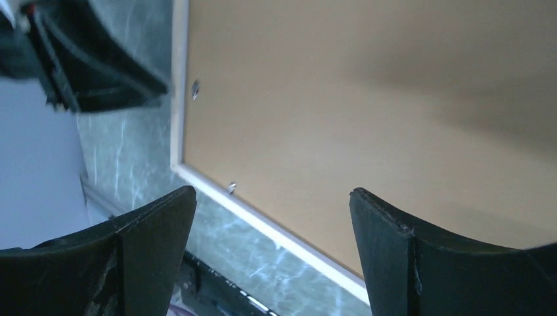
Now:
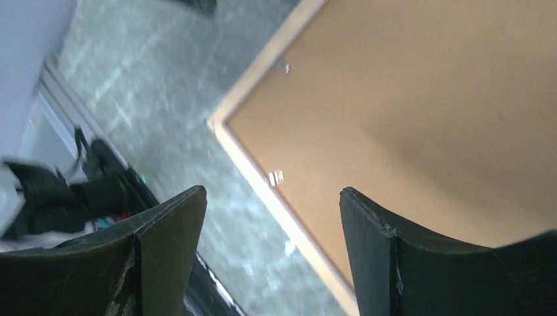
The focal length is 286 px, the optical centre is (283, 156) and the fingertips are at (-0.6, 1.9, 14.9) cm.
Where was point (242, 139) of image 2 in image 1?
[198, 168]
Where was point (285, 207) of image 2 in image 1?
[254, 212]
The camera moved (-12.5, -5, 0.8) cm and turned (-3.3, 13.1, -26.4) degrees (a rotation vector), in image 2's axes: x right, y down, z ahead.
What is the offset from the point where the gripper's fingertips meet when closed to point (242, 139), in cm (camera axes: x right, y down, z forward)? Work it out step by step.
In image 1: (198, 168)
Lens distortion: small
Corrected for the turn = (198, 168) rotated by (3.3, -13.1, 26.4) degrees = (130, 93)
Parallax in x = 130 - 242 = -112 px
Pixels from centre = 130 - 283 = -153 px
Depth = (focal length * move right - pixels from centre * move ahead) / parallax = (286 * (-12.5) - (-153) * 0.8) / (-112) = (-3575 - (-122.4)) / (-112) = -3452.6 / (-112) = 30.8 cm
Right of the camera = (x - centre x) * depth / focal length = (242 - 283) * 30.8 / 286 = -4.4 cm
Down from the camera = (y - centre y) * depth / focal length = (139 - 156) * 30.8 / 286 = -1.8 cm
From the fingertips = (right, down, depth) - fingertips = (-4.4, -1.8, 30.8) - (-0.6, 1.9, 14.9) = (-3.8, -3.7, 15.9) cm
Between the fingers? no
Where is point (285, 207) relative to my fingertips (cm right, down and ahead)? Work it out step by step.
In image 1: (254, 212)
Lens distortion: small
Corrected for the turn = (254, 212) rotated by (3.3, -13.1, 26.4) degrees = (168, 163)
Parallax in x = 168 - 285 = -117 px
Pixels from centre = 168 - 283 = -115 px
Depth = (focal length * move right - pixels from centre * move ahead) / parallax = (286 * (-12.5) - (-115) * 0.8) / (-117) = (-3575 - (-92)) / (-117) = -3483 / (-117) = 29.8 cm
Right of the camera = (x - centre x) * depth / focal length = (285 - 283) * 29.8 / 286 = 0.2 cm
Down from the camera = (y - centre y) * depth / focal length = (207 - 156) * 29.8 / 286 = 5.3 cm
From the fingertips = (right, down, depth) - fingertips = (0.2, 5.3, 29.8) - (-0.6, 1.9, 14.9) = (0.8, 3.4, 14.9) cm
Between the fingers? no
